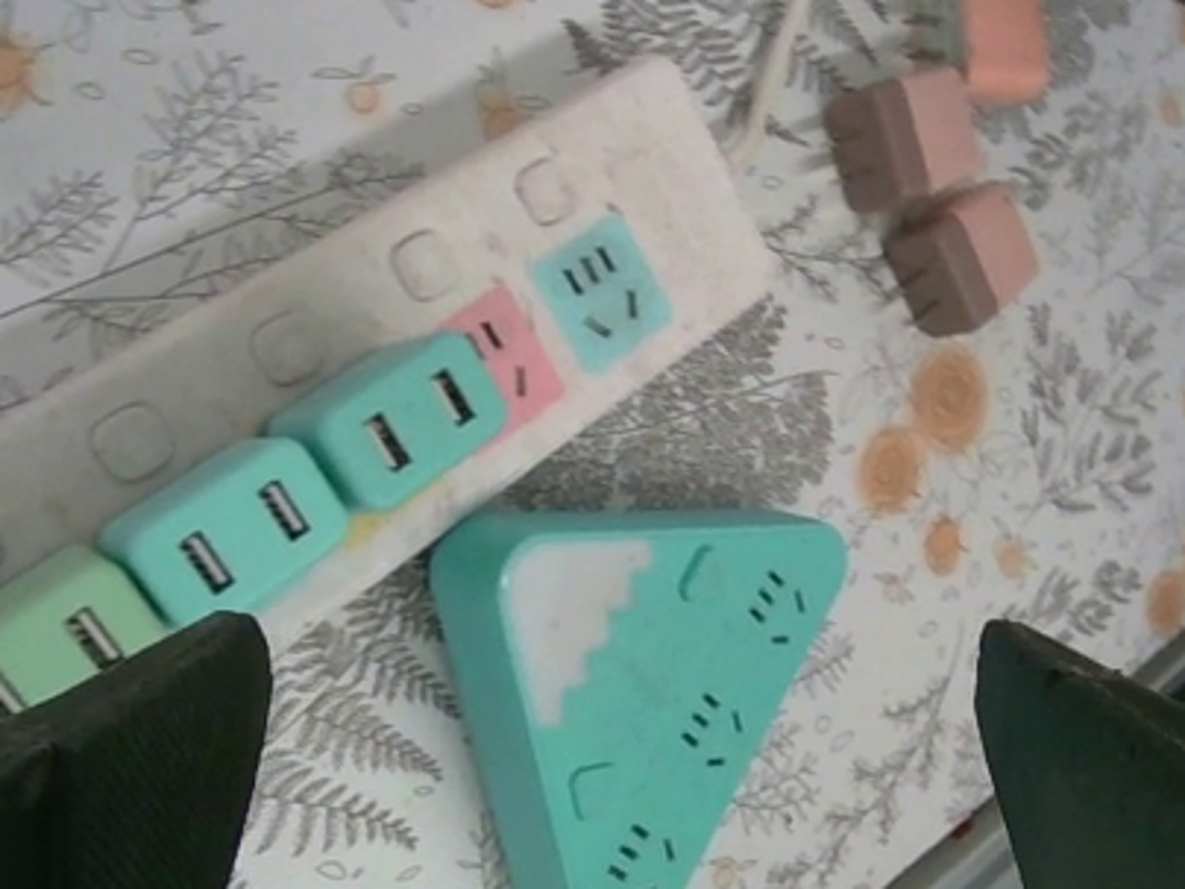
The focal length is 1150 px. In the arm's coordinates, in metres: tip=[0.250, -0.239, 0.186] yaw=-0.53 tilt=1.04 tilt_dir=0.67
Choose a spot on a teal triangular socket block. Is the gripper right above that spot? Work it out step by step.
Teal triangular socket block: pixel (635, 714)
Going straight down, the gripper lands at: (303, 608)
Offset right in the image ~ 0.089 m
Offset up in the image ~ -0.030 m
Image right, in the arm's axes = (cos(yaw), sin(yaw)) = (cos(-0.53), sin(-0.53)) = (0.863, -0.506)
Image up, in the arm's axes = (-sin(yaw), cos(yaw)) = (0.506, 0.863)
Move = offset right * image right + offset up * image up = 0.089 * (0.863, -0.506) + (-0.030) * (0.506, 0.863) = (0.062, -0.071) m
Target = tip + move = (0.250, -0.239) + (0.062, -0.071) = (0.312, -0.310) m
Length of the move = sqrt(0.062**2 + (-0.071)**2) = 0.094 m
Lined up (within 0.02 m)? 0.094 >= 0.02, so no
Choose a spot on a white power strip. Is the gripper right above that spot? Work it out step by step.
White power strip: pixel (315, 277)
Going straight down, the gripper lands at: (303, 608)
Offset right in the image ~ 0.001 m
Offset up in the image ~ 0.079 m
Image right, in the arm's axes = (cos(yaw), sin(yaw)) = (cos(-0.53), sin(-0.53)) = (0.863, -0.506)
Image up, in the arm's axes = (-sin(yaw), cos(yaw)) = (0.506, 0.863)
Move = offset right * image right + offset up * image up = 0.001 * (0.863, -0.506) + 0.079 * (0.506, 0.863) = (0.041, 0.068) m
Target = tip + move = (0.250, -0.239) + (0.041, 0.068) = (0.291, -0.171) m
Length of the move = sqrt(0.041**2 + 0.068**2) = 0.079 m
Lined up (within 0.02 m)? 0.079 >= 0.02, so no
